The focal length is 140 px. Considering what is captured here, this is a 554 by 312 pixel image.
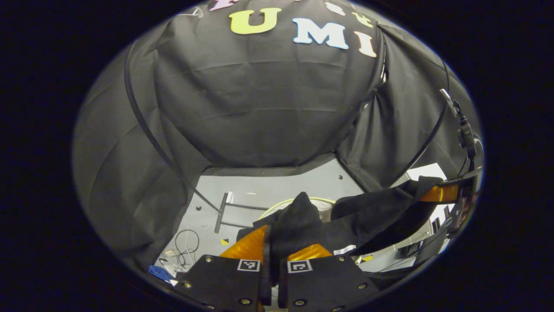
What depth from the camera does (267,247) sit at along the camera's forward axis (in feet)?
0.269

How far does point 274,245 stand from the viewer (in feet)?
0.280
